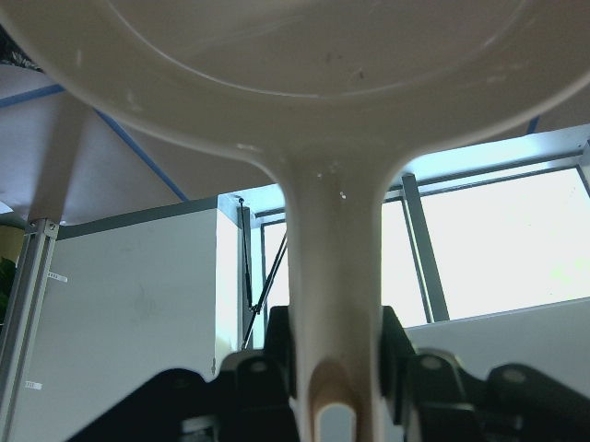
Q1. Please report the distance between the lens and pixel (192, 224). Measure in m.
A1. Roughly 1.941 metres

Q2. So how far is pixel (326, 218) from pixel (446, 388)? Measure in m.
A2. Roughly 0.063 metres

Q3. Estimate depth: pixel (307, 134). Measure in m.
A3. Roughly 0.154 metres

